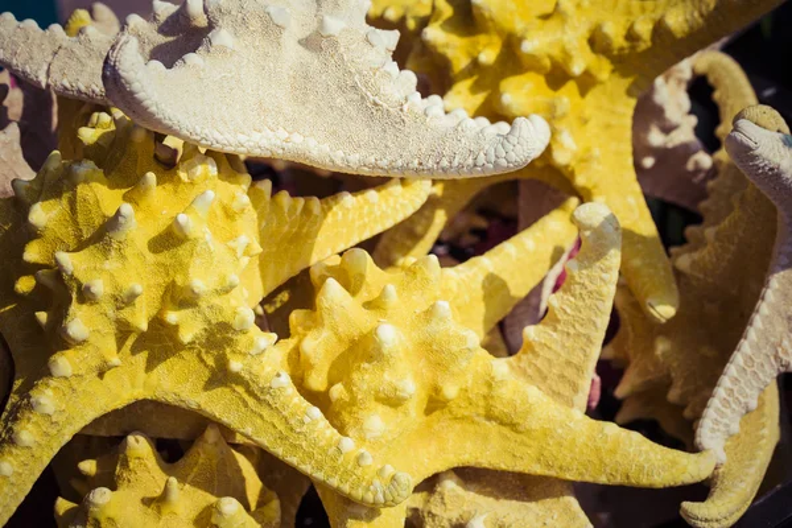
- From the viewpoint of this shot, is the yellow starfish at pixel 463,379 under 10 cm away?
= no
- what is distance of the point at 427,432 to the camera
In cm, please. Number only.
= 29.9
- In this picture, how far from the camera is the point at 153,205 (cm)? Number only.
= 27.9
